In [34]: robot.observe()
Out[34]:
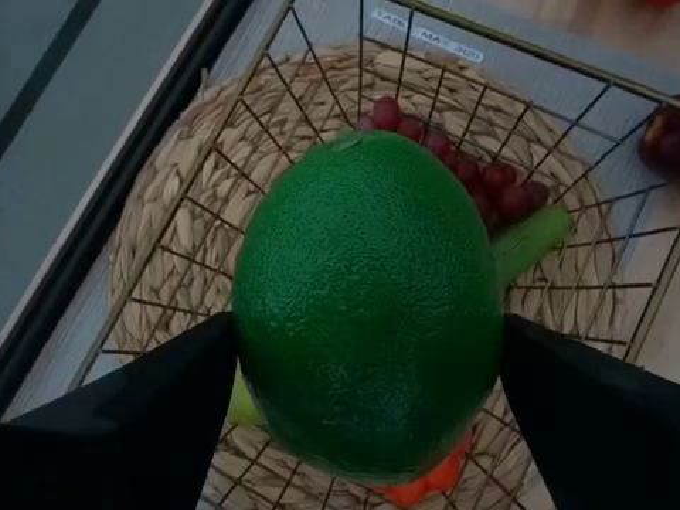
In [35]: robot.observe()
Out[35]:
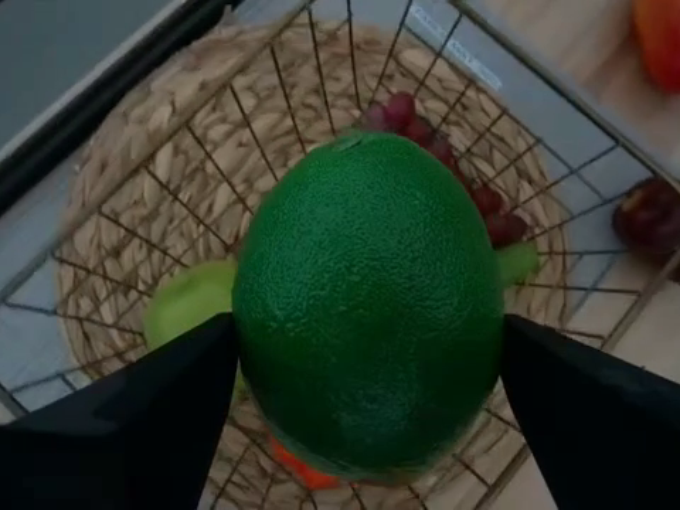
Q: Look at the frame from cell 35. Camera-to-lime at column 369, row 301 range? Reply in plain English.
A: In camera coordinates, the lime at column 369, row 301 has a depth of 8.7cm.
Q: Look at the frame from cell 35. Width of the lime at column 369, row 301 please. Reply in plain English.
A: Width-wise, the lime at column 369, row 301 comes in at 6.0cm.
